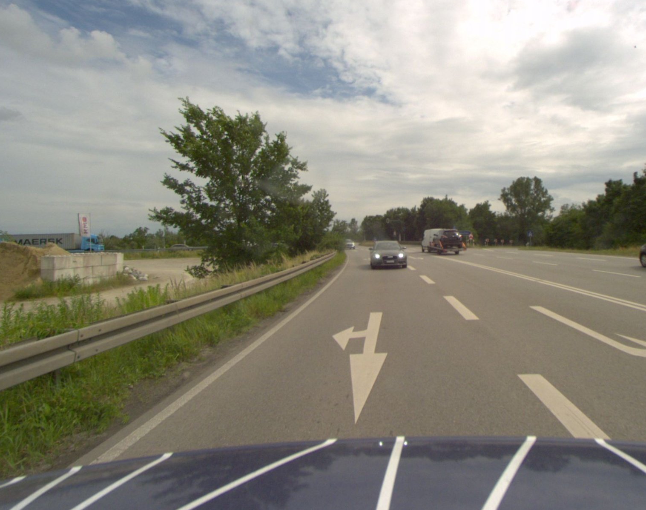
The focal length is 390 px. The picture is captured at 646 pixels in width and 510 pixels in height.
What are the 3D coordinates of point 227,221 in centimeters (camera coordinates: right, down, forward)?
(-392, -147, 1804)

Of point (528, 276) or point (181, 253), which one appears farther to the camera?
point (181, 253)

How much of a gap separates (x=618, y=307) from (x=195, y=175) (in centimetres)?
1605

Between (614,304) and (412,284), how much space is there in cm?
675

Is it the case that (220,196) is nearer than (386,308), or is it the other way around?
(386,308)

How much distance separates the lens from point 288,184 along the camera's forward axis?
17532 millimetres

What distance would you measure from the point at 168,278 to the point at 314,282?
26658 mm

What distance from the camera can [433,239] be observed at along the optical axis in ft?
118

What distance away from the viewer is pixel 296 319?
8.63m

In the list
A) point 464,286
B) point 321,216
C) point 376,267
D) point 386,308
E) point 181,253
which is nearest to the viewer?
point 386,308

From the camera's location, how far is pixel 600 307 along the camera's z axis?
7.60 m

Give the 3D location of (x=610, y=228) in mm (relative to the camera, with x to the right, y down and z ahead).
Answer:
(32630, -2921, 38400)

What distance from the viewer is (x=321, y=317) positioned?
8706mm

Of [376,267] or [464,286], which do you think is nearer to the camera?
[464,286]

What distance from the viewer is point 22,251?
101 ft

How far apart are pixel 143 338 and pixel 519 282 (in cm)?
1171

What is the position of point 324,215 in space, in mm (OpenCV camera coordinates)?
(678, -5765, 56914)

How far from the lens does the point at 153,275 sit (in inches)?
1634

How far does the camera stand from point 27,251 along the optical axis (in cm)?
3070

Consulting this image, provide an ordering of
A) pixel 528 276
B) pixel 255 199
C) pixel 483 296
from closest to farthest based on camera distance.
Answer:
pixel 483 296 < pixel 528 276 < pixel 255 199

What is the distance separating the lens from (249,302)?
29.4 feet

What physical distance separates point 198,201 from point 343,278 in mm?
6970

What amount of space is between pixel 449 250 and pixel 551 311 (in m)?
23.6
